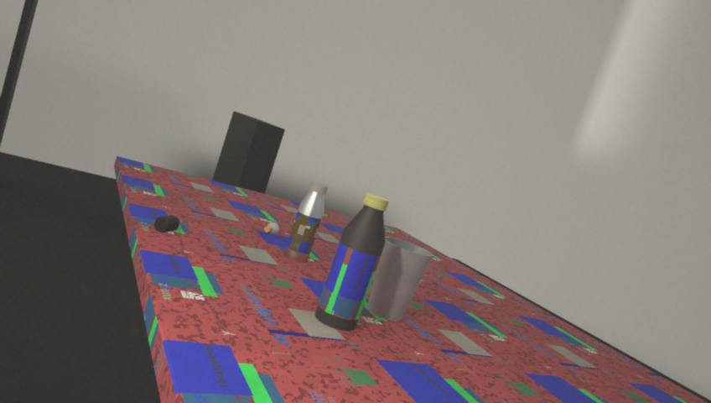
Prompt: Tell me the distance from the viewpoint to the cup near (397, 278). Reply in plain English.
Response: 70.5 centimeters from the camera.

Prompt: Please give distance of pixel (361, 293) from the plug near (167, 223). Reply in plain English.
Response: Around 33.3 centimeters.

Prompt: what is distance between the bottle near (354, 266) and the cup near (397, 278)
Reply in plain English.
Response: They're about 11.6 centimeters apart.

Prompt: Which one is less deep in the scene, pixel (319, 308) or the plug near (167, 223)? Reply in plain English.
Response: That's pixel (319, 308).

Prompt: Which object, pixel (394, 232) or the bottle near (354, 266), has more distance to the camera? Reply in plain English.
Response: Pixel (394, 232) is deeper.

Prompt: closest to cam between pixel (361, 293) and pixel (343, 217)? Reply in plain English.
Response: pixel (361, 293)

